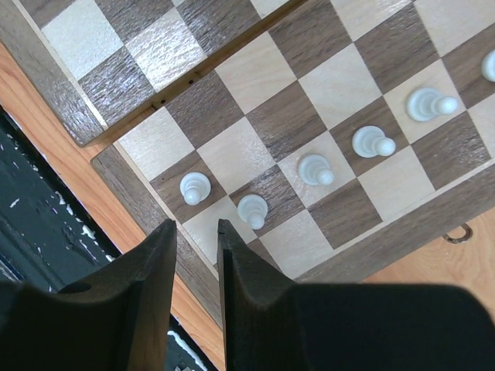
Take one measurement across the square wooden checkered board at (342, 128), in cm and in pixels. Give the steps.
Physical size ≈ 13.4 cm
Endpoints: (282, 21), (407, 243)
Apparent size = √((407 - 282)² + (243 - 21)²) = 255 px
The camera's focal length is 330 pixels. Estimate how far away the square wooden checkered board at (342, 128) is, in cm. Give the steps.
Depth = focal length × physical size / apparent size = 330 × 13.4 / 255 = 17.3 cm
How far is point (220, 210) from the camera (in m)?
0.180
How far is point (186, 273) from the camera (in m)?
0.191
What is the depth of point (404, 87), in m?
0.161
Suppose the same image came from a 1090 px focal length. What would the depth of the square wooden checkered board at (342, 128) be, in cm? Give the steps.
Depth = focal length × physical size / apparent size = 1090 × 13.4 / 255 = 57.3 cm
